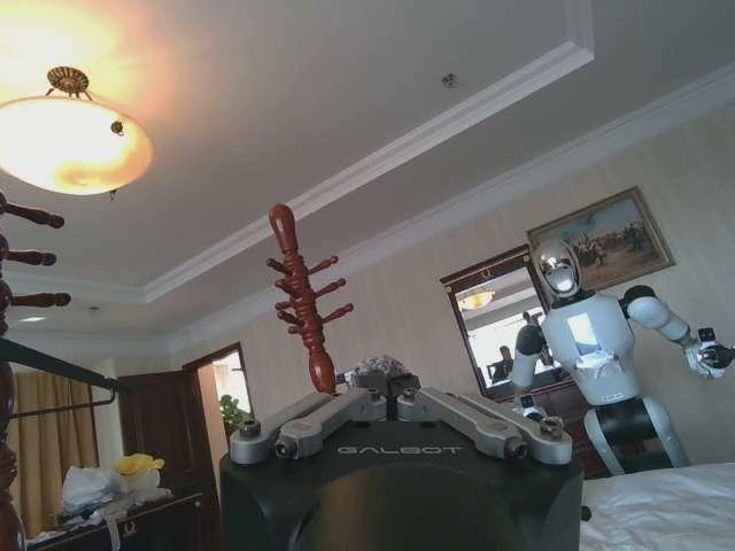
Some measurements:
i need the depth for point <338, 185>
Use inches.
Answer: 126 inches.
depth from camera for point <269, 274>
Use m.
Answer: 4.30 metres.
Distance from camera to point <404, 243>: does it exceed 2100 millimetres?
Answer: Yes.
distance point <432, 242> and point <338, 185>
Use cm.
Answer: 109 centimetres.
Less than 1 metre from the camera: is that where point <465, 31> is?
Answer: No.
